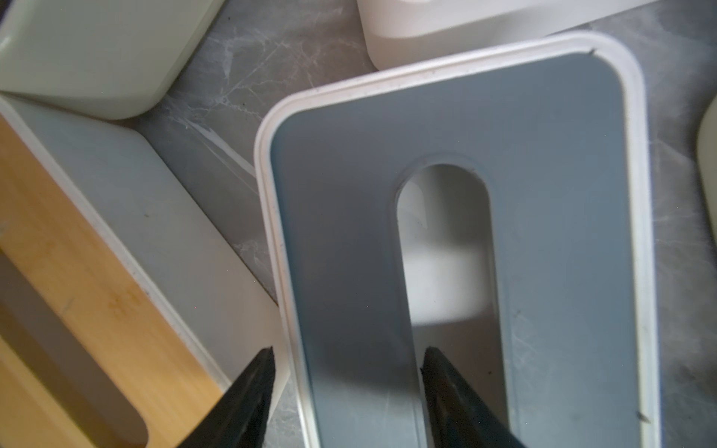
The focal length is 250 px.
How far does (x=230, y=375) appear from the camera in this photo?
0.103 m

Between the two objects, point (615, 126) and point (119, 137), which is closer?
point (615, 126)

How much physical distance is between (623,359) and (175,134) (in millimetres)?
232

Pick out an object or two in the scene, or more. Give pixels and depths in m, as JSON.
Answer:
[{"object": "bamboo-lidded box", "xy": [58, 252], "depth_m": 0.103}]

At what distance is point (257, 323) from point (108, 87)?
0.425 feet

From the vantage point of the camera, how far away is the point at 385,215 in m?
0.090

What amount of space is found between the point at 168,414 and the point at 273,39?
18.0 centimetres

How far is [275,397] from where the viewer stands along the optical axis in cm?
12.7

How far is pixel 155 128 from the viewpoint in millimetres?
154

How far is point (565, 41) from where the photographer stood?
79mm

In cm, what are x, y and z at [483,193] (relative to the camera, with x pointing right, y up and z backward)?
(4.6, 0.9, -8.8)

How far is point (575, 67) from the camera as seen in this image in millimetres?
79

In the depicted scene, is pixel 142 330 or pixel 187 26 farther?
pixel 187 26

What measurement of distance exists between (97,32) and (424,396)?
7.29 inches

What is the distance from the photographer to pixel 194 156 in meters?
0.153

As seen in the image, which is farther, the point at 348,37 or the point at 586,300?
the point at 348,37

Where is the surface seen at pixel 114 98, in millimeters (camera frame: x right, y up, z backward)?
(-118, 57, -126)

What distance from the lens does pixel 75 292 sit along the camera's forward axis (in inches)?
4.10
